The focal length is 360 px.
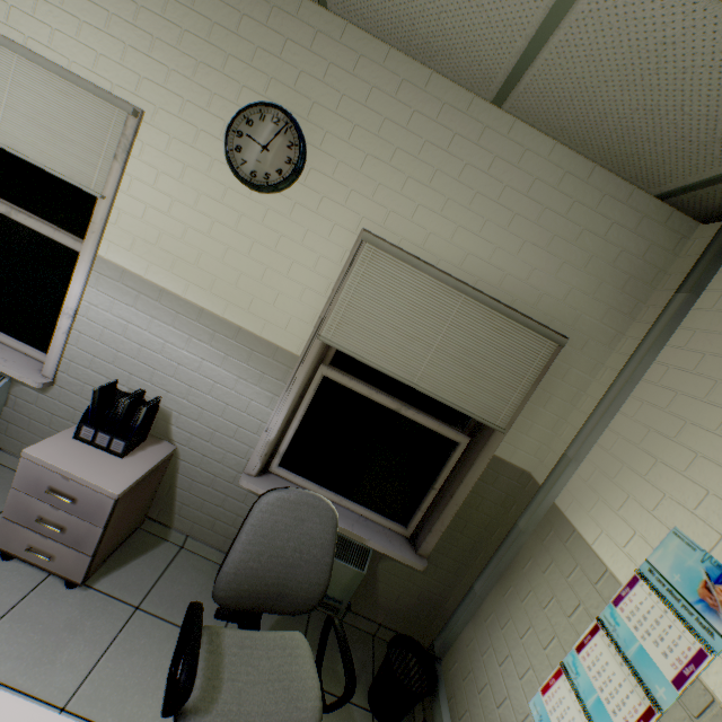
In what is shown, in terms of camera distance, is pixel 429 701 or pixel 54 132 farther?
pixel 429 701

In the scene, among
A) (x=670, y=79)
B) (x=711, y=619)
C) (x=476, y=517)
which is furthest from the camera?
(x=476, y=517)

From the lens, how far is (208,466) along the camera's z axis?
2398 millimetres

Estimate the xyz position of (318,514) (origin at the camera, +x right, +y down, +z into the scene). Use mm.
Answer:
(-199, 726, 1702)

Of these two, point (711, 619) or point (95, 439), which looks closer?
point (711, 619)

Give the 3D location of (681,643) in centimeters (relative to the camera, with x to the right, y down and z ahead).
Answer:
(105, 92, 118)

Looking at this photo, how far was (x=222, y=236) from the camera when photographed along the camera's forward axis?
6.86 ft

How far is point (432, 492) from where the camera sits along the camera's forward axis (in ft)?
8.18

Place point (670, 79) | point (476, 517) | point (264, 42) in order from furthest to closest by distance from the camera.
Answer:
point (476, 517), point (264, 42), point (670, 79)

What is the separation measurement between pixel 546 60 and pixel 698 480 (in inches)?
68.9

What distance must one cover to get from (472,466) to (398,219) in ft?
5.18

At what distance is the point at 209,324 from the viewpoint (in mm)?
2201

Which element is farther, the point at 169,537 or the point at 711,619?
the point at 169,537

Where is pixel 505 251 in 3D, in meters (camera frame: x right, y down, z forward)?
(0.82, -0.62, 2.05)

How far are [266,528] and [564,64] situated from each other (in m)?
2.27

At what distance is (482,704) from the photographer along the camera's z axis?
1.82 metres

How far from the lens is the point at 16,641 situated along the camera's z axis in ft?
5.50

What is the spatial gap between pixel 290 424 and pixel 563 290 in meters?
1.87

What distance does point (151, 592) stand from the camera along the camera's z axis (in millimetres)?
2150

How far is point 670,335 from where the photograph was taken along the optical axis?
1.81 m

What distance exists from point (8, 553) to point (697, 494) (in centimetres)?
322

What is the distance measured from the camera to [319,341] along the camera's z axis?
2174mm

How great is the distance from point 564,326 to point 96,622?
3.03 meters
